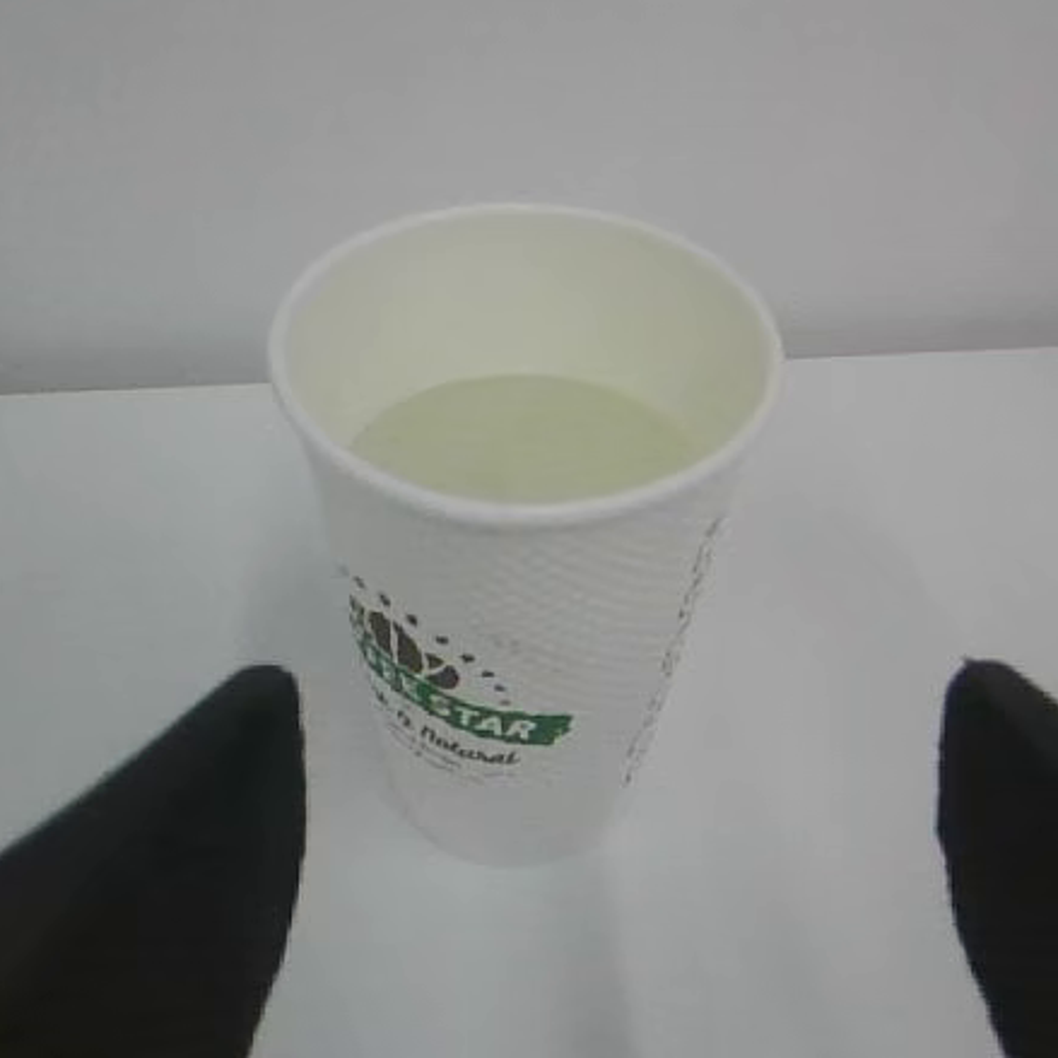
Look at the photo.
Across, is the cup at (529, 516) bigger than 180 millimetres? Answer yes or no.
No
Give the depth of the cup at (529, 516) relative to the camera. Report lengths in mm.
165
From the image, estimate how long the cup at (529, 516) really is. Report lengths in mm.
115
